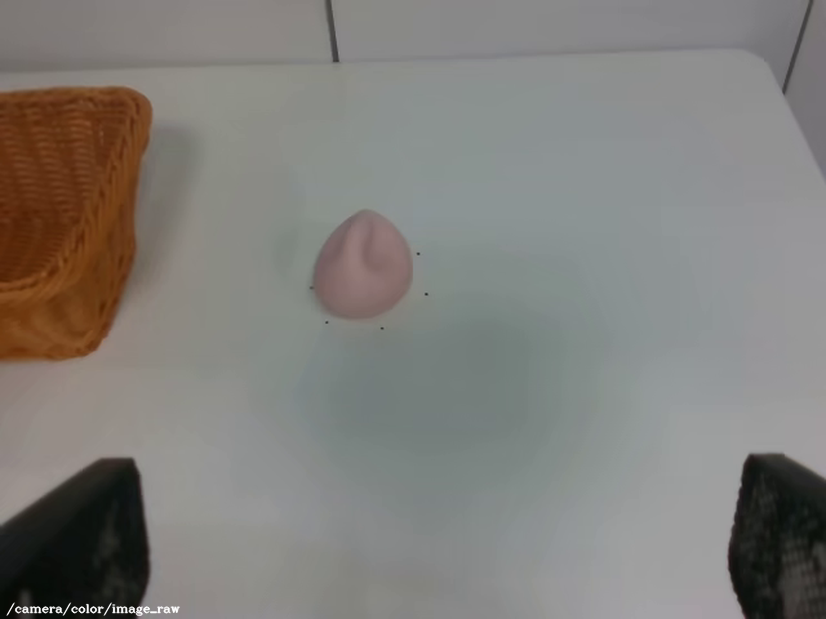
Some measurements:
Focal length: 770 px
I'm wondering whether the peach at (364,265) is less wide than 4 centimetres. No.
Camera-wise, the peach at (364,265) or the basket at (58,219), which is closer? peach
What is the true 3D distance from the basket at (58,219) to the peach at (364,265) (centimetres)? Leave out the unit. 23.6
